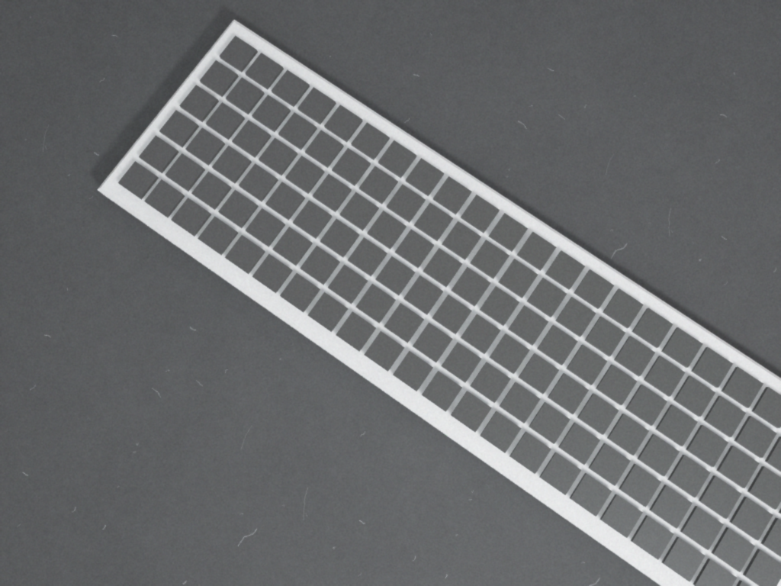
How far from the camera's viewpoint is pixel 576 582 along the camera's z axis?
0.39m

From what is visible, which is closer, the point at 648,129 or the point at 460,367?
the point at 460,367

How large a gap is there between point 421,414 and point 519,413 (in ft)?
0.17

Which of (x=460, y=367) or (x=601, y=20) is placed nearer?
(x=460, y=367)

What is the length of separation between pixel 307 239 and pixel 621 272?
0.18 metres

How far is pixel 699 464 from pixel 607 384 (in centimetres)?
6.4

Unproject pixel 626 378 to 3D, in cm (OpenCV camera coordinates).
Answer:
(12.8, 4.7, 39.0)

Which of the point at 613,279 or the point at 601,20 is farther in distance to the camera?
the point at 601,20

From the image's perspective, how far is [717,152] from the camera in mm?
431

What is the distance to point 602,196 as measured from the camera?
0.43 metres

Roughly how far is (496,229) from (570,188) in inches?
2.29

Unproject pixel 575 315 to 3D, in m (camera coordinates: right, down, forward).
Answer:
(0.102, 0.012, 0.396)

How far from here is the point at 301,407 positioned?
40.3cm

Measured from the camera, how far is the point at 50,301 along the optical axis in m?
0.41

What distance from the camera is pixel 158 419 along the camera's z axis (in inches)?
15.81

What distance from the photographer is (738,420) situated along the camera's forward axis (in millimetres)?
386

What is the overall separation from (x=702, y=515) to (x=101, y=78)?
424mm

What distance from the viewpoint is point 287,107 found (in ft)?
1.37

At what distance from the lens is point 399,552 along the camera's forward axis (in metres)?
0.39

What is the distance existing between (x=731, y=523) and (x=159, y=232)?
0.35m

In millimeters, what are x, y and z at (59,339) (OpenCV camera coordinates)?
(-189, 27, 409)
